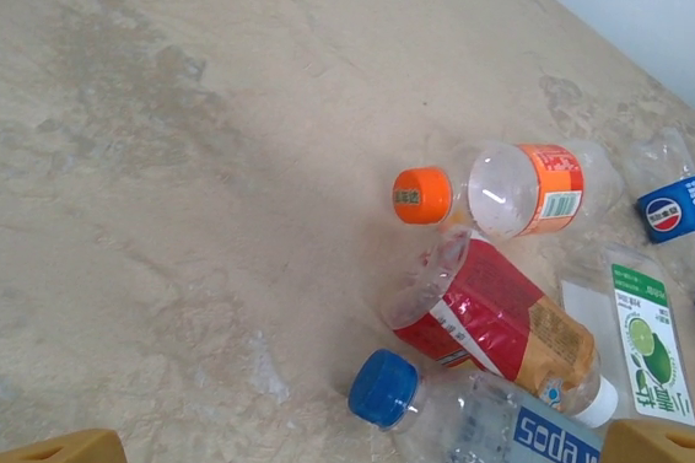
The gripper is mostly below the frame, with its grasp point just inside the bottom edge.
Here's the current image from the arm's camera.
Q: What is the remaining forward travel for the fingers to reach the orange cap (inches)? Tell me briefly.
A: 6.8 inches along the approach axis.
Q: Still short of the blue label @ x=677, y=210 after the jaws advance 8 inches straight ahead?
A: yes
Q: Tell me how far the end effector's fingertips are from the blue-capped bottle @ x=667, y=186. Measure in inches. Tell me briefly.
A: The blue-capped bottle @ x=667, y=186 is 15.3 inches away.
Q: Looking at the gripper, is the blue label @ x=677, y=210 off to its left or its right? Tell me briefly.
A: Hmm, right.
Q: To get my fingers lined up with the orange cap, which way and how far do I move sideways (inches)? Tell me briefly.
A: From here, 1.3 inches right.
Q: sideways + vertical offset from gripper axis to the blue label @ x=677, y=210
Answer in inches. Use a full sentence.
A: It's 9.8 inches right and 1.9 inches down in the gripper's frame.
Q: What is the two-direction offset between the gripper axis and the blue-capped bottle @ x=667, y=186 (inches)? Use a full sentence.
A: It's 9.6 inches right and 1.2 inches down in the gripper's frame.
